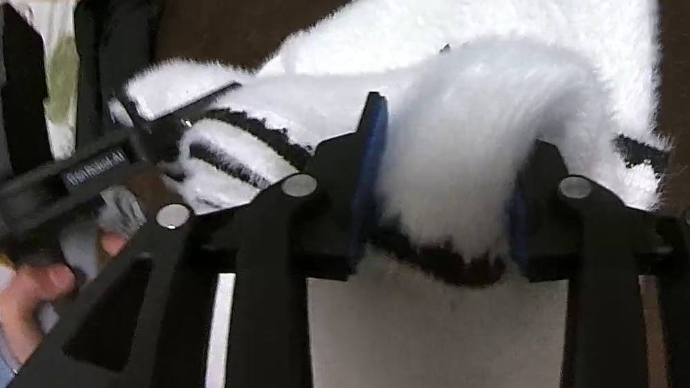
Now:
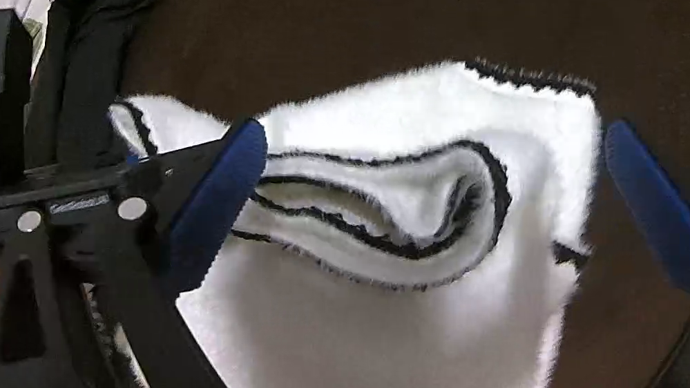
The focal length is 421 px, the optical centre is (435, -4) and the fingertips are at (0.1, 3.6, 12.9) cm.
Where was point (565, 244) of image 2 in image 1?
[636, 139]
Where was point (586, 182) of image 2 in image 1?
[648, 59]
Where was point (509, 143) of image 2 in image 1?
[545, 22]
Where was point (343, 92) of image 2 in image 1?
[350, 5]
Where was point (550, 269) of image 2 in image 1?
[622, 176]
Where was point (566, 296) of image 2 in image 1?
[645, 209]
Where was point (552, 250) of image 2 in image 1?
[620, 149]
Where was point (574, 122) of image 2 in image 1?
out of view
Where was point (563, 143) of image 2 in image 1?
[612, 10]
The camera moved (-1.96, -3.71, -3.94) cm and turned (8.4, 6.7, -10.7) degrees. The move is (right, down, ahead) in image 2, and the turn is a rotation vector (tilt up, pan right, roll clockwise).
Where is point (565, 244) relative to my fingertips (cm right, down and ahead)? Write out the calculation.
In image 1: (636, 139)
Lens distortion: too large to triangulate
Depth ≈ 18.3 cm
Right of the camera ≈ 6.7 cm
Down from the camera ≈ 12.9 cm
From the fingertips = (right, down, depth) − fingertips = (6.7, 12.9, 18.3) − (0.1, 3.6, 12.9) = (6.6, 9.3, 5.4) cm
Between the fingers? no
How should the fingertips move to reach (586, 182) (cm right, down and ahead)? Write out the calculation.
In image 1: (648, 59)
Lens distortion: too large to triangulate
Depth ≈ 20.1 cm
Right of the camera ≈ 8.1 cm
Down from the camera ≈ 10.1 cm
From the fingertips = (right, down, depth) − fingertips = (8.1, 10.1, 20.1) − (0.1, 3.6, 12.9) = (8.0, 6.5, 7.2) cm
Between the fingers? no
